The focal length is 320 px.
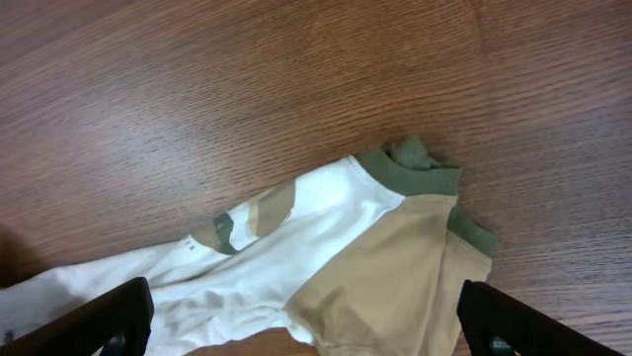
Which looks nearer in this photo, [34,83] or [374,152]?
[374,152]

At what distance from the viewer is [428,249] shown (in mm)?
202

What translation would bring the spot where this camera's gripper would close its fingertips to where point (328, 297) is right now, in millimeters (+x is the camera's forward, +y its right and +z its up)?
(125, 11, -48)

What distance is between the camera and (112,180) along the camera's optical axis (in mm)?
242

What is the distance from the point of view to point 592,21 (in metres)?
0.17

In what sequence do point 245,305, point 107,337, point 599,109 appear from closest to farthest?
point 107,337 < point 599,109 < point 245,305

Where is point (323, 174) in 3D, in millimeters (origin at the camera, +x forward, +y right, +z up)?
(203, 7, 2)

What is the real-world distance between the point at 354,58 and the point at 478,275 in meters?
0.15

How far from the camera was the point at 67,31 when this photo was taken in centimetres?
23.3

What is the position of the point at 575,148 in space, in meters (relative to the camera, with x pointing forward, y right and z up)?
(0.178, 0.147, 0.016)

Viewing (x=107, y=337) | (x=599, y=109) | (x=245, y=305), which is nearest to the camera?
(x=107, y=337)

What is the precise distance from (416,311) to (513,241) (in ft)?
0.24

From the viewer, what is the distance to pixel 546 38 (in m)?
0.17

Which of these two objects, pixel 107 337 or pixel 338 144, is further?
pixel 338 144

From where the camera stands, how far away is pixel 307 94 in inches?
8.03

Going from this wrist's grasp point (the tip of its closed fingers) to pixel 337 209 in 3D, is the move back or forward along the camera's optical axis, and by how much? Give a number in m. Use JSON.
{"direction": "forward", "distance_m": 0.114}

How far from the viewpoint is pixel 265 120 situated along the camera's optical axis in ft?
0.69

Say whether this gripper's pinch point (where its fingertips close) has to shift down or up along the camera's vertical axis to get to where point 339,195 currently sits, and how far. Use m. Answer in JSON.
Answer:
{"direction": "up", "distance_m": 0.023}

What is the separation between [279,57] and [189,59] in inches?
2.54

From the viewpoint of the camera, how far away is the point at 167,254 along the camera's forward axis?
0.24 meters

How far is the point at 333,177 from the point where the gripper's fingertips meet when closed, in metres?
0.11

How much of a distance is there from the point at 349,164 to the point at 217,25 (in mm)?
126

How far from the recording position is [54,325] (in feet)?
0.21

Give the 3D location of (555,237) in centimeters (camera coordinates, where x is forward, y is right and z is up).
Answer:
(18.6, 14.2, -3.6)

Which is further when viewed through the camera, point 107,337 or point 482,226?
point 482,226

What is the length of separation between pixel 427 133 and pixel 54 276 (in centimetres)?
31.4

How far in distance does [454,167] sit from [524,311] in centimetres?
12.9
